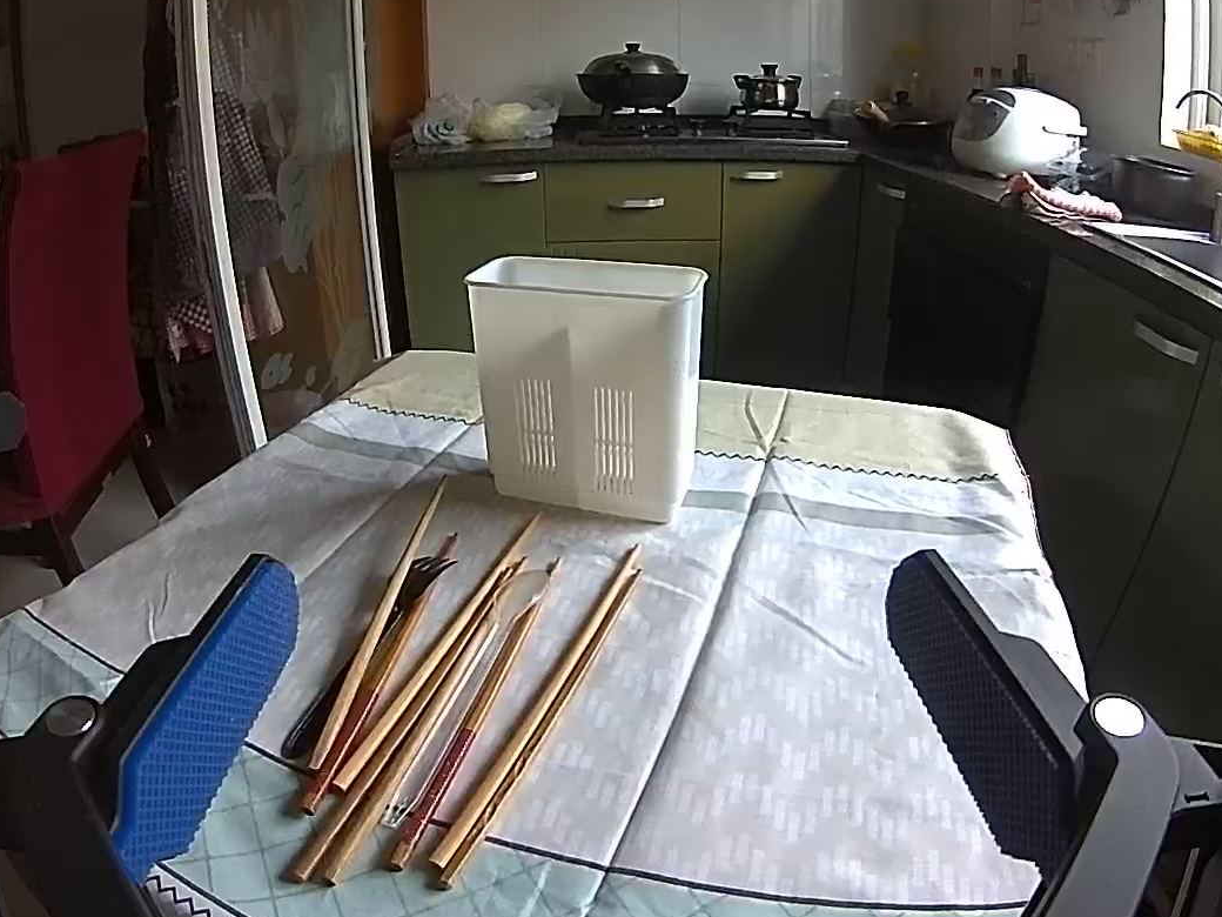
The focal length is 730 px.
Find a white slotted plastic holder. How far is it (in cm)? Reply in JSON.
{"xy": [585, 346], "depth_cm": 43.0}
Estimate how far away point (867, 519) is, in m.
0.46
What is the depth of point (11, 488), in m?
0.92
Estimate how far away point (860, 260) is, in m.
1.88
